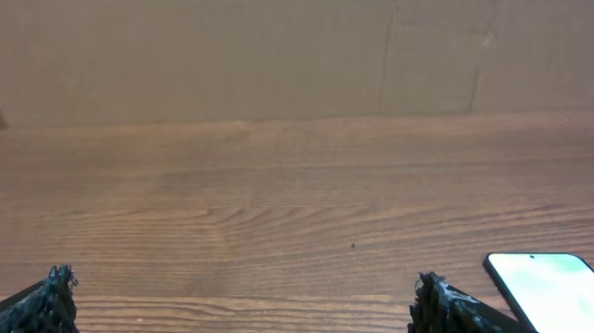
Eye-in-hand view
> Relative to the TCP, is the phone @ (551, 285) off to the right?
Yep
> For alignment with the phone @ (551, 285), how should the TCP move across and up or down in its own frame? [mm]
Right: 240 mm and down: 136 mm
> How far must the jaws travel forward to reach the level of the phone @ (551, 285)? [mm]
144 mm
